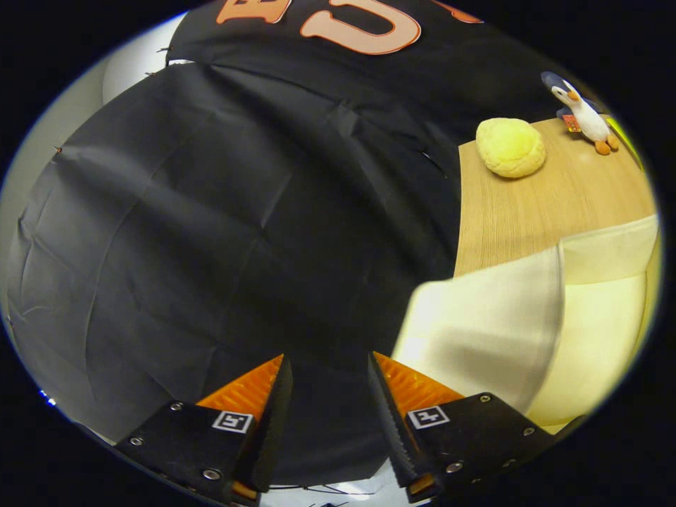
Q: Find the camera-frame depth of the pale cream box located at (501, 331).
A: 30.4 centimetres
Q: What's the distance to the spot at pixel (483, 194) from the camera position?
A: 44.5 centimetres
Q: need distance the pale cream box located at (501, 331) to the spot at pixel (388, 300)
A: 51.3 centimetres
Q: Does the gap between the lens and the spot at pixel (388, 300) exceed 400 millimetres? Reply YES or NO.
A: YES
